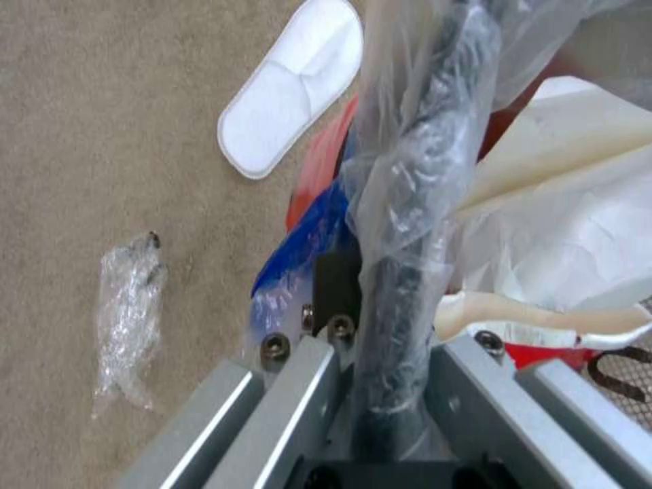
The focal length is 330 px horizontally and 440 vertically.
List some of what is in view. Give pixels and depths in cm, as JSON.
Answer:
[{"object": "white slipper", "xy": [292, 88], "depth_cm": 45.8}]

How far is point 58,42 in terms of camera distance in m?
0.382

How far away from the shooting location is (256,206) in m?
0.432

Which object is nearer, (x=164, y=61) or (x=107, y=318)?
(x=107, y=318)

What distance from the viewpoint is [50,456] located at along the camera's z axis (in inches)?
13.32

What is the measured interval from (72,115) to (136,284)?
0.551 feet

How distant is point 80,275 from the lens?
1.196 ft

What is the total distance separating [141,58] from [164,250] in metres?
0.183

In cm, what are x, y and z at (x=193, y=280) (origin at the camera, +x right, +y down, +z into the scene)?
(-16.1, 3.5, 40.2)

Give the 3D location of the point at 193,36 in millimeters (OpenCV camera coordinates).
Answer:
(-173, -202, 432)

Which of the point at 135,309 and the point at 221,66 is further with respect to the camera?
the point at 221,66

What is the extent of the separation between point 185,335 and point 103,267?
10.5 cm

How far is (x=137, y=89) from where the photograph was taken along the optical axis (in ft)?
1.324

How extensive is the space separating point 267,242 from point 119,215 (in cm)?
17.3

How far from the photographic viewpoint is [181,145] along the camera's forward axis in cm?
41.2

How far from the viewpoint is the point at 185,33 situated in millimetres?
429

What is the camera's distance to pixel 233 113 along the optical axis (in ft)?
1.419
